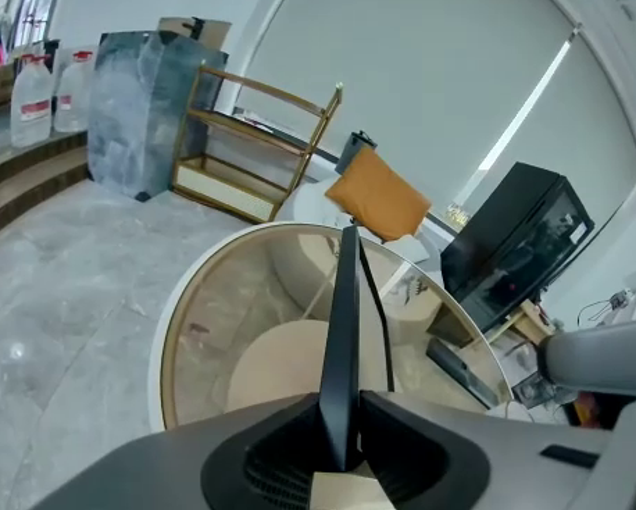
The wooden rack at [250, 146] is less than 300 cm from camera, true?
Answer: Yes
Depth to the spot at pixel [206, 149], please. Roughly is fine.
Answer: 126 cm
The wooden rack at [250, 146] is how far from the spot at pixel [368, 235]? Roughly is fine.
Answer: 91 cm
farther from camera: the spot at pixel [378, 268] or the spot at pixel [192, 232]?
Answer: The spot at pixel [192, 232]
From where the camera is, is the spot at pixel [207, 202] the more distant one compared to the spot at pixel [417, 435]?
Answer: Yes
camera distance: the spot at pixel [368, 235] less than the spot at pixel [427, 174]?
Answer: Yes
